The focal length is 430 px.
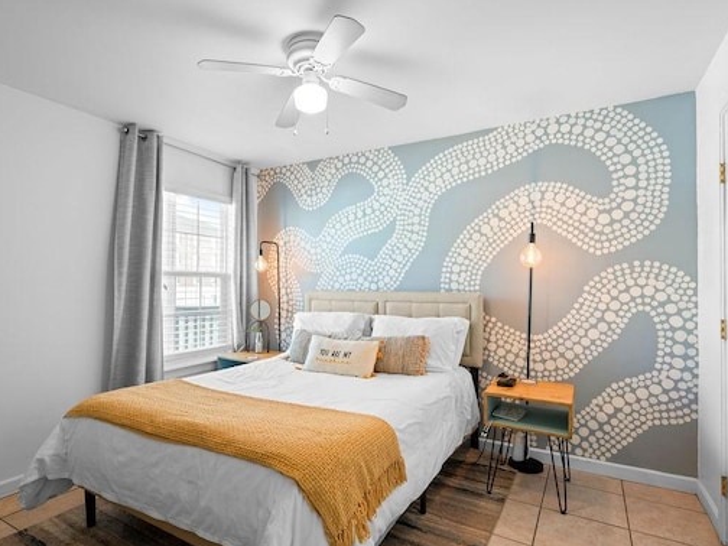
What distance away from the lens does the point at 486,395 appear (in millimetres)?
2877

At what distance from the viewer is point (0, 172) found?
2.60 meters

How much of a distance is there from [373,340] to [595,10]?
88.5 inches

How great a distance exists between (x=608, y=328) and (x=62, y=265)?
3.86 meters

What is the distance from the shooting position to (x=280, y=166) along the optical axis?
456cm

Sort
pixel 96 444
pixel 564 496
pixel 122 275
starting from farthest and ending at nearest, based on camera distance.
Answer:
1. pixel 122 275
2. pixel 564 496
3. pixel 96 444

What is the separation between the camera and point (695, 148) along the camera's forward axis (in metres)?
2.88

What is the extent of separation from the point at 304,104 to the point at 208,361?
2.87 meters

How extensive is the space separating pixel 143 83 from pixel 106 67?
9.3 inches

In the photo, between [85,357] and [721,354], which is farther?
[85,357]

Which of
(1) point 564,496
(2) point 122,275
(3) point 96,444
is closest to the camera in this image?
(3) point 96,444

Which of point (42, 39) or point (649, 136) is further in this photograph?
point (649, 136)

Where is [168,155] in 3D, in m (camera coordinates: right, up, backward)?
(-1.75, 1.05, -3.75)

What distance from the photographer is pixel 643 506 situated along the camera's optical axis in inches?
104

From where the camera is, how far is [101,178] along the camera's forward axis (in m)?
3.18

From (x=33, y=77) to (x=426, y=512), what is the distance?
3.47m

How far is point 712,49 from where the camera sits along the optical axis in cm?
240

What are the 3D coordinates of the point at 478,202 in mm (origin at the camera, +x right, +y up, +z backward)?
(910, 560, -3526)

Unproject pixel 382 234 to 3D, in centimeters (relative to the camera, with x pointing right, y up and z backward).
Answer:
(15, 35, -394)

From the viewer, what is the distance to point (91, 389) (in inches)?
123

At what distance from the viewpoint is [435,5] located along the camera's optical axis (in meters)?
1.96

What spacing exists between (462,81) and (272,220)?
2564mm
